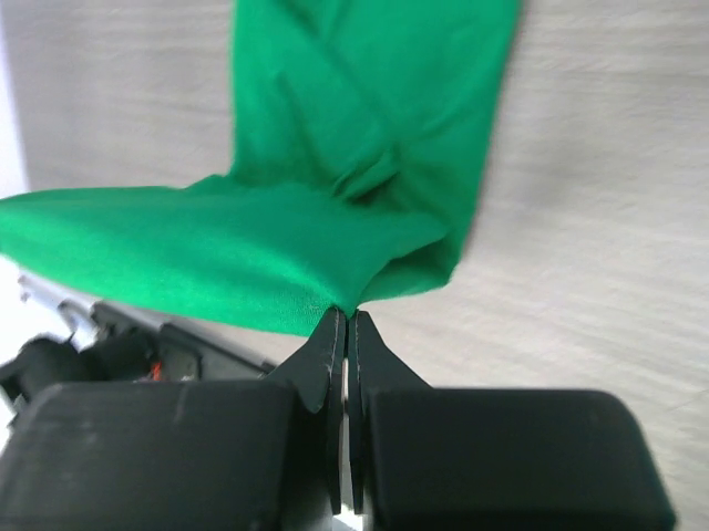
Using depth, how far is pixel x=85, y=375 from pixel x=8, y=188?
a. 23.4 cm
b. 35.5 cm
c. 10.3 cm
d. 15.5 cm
b

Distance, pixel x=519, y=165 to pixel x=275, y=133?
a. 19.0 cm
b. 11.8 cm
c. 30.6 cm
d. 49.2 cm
a

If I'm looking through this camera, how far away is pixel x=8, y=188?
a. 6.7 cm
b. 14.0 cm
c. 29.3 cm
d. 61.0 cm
d

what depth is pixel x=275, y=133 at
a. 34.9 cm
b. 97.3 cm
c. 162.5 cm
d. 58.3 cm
a

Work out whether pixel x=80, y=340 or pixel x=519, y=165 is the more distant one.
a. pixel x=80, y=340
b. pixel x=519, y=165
a

